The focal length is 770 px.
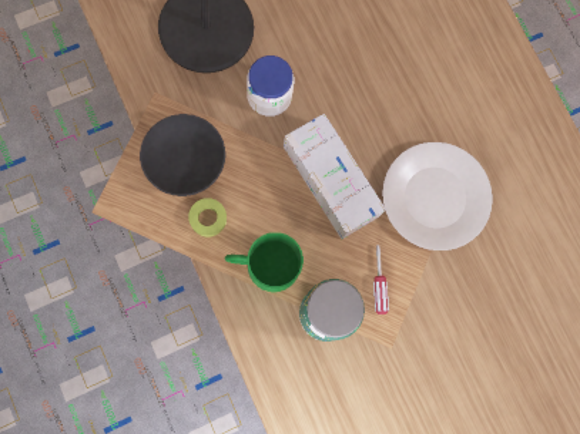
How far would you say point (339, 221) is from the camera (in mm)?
1217

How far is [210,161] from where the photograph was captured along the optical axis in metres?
1.287

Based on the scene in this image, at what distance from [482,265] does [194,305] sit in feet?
2.757

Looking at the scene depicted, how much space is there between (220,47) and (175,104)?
125 mm

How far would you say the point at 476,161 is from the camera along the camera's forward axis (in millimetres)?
1297

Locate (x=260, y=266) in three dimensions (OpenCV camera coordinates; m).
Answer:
(-0.049, 0.082, 1.265)

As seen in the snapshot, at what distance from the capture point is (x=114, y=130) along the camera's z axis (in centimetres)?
196.9

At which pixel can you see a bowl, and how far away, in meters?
[183,154], 1.292 meters

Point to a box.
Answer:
(332,175)

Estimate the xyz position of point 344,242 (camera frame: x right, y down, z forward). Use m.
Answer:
(0.090, 0.043, 1.283)

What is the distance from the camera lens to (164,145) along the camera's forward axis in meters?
1.288

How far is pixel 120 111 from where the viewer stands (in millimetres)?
1978

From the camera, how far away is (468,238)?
1.275m

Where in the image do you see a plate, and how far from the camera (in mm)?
(438, 197), 1300 mm

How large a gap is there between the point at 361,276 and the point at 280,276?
5.31 inches

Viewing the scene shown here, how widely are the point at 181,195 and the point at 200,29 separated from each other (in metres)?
0.303

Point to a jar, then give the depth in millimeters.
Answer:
(270, 86), 1221 millimeters

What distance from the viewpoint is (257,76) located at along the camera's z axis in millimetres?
1223
